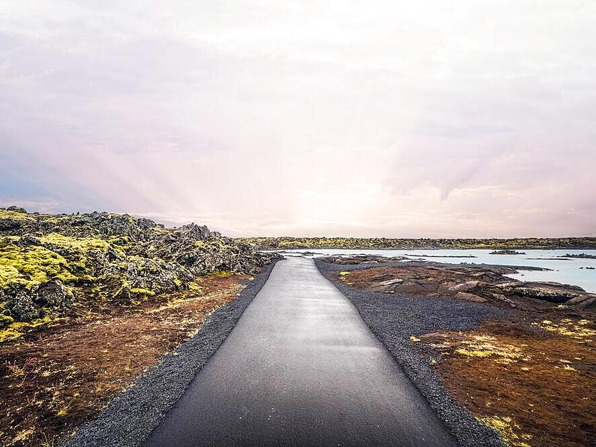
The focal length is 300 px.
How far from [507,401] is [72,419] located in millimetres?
11885

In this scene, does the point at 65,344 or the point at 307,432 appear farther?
the point at 65,344

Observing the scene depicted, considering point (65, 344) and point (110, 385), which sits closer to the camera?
point (110, 385)

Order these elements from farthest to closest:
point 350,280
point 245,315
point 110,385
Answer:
1. point 350,280
2. point 245,315
3. point 110,385

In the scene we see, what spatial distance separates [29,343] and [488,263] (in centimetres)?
8256

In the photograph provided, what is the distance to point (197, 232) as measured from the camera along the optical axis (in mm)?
48552

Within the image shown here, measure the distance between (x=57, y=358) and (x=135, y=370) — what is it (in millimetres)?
3582

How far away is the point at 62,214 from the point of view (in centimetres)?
4672

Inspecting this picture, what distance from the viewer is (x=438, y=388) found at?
9.37 meters

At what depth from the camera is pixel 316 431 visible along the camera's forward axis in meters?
6.94

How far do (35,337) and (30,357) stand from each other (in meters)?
2.84

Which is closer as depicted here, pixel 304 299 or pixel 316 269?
pixel 304 299

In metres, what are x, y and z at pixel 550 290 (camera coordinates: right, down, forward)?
(21.62, 5.81, 25.78)

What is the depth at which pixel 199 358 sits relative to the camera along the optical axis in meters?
11.2

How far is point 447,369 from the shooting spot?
11.0 meters

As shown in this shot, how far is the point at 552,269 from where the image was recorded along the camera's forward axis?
5821cm

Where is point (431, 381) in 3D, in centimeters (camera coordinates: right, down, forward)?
(438, 522, 980)

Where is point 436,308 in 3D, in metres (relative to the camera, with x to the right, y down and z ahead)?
(10.16, 6.29, 21.87)

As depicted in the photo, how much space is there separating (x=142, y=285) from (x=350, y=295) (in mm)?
17430

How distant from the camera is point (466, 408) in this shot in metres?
8.31

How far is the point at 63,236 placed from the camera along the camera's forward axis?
28.9 meters

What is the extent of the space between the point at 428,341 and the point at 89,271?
24.9 m

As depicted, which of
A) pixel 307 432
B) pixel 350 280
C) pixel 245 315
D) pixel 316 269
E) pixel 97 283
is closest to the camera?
pixel 307 432
